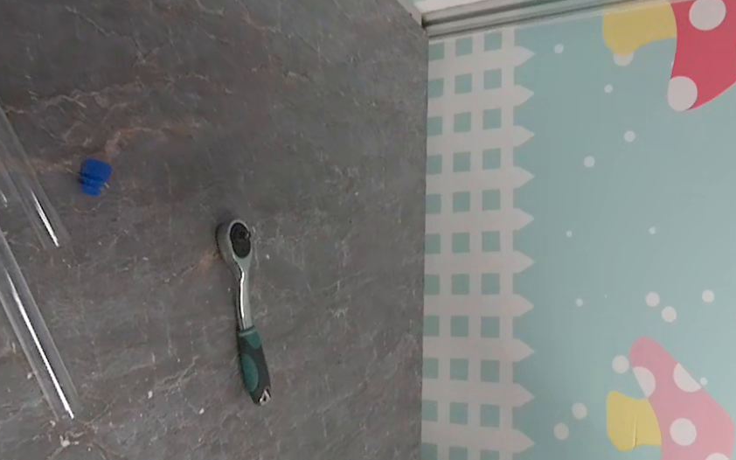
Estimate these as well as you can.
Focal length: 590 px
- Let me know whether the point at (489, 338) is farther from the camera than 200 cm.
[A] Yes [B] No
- B
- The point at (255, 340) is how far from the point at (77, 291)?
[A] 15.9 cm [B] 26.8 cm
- A
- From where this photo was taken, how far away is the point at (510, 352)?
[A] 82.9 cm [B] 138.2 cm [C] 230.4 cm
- A
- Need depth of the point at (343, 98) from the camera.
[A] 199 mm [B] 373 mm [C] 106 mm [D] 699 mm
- D
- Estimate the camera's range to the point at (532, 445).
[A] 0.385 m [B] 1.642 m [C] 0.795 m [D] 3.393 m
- C
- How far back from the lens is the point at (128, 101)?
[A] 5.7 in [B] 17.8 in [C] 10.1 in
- B
